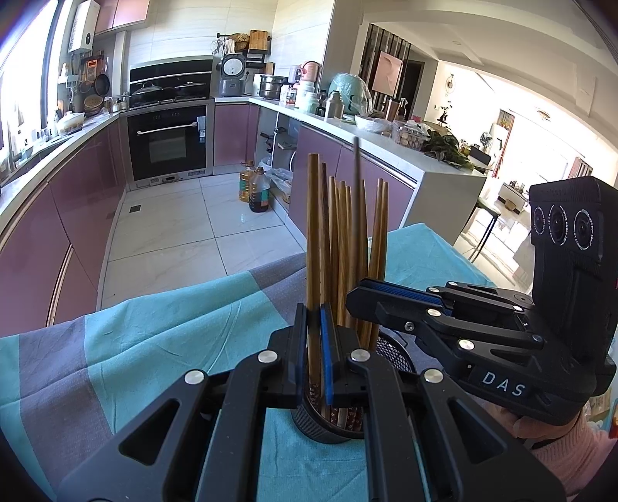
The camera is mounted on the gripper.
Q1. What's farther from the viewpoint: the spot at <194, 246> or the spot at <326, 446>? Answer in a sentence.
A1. The spot at <194, 246> is farther.

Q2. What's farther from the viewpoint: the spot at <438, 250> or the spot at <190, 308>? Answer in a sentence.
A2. The spot at <438, 250> is farther.

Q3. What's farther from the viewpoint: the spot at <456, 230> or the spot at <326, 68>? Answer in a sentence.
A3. The spot at <326, 68> is farther.

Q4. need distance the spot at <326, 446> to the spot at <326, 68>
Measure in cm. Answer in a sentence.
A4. It comes to 194.0 cm.

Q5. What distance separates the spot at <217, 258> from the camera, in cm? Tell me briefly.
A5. 137.9 cm.

